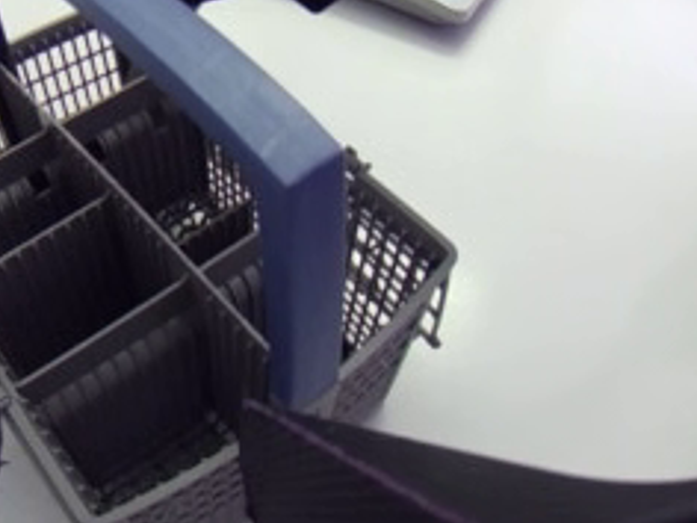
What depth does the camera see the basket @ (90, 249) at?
About 0.269 m.

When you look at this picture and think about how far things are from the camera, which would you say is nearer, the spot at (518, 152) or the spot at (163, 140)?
The spot at (163, 140).

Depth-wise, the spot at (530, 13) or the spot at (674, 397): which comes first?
The spot at (674, 397).

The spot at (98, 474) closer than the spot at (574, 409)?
Yes.

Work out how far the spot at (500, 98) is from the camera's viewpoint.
About 0.468 m.

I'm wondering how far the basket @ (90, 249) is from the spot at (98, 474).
About 0.102 m.

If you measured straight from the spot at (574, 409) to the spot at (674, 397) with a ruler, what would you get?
About 0.070 m.

